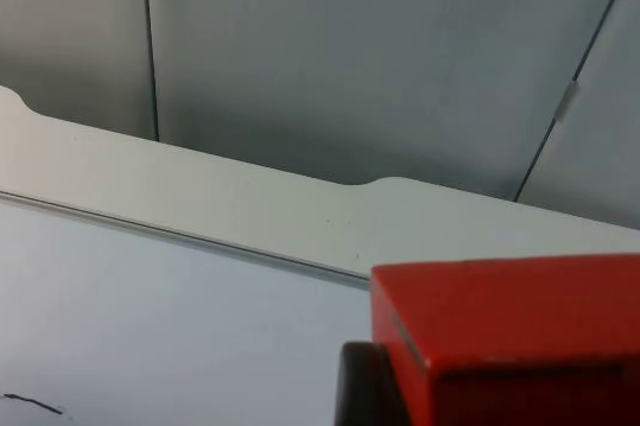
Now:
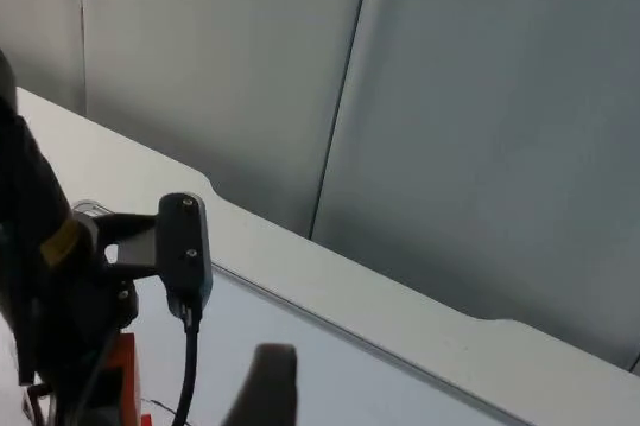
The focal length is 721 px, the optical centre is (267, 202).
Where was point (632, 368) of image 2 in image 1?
[517, 196]
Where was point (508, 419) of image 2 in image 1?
hidden
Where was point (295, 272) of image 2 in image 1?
[147, 190]
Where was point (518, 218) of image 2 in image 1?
[376, 71]
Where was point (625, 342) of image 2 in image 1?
[509, 174]
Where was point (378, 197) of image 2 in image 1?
[220, 79]
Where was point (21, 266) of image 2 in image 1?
moved
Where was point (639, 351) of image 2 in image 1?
[522, 179]
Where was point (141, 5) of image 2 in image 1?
out of view
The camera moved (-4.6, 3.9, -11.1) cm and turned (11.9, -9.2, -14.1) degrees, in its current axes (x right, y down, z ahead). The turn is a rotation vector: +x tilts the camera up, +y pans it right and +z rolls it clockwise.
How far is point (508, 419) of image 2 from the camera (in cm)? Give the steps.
In image 1: hidden, so can't triangulate
Depth ≈ 67.7 cm
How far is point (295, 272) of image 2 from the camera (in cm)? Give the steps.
In image 1: (147, 190)
Lens distortion: small
With the camera's turn undone = (147, 190) rotated by (-11.9, 9.2, 14.1) degrees = (250, 324)
Disparity in y = 324 - 272 = 52 px
Pixels from centre = 324 - 202 = 122 px
Depth = (focal length * move down - pixels from centre * move ahead) / disparity = (721 * 3.9 - 122 * (-11.1)) / 52 = (2811.9 - (-1354.2)) / 52 = 4166.1 / 52 = 80.1 cm
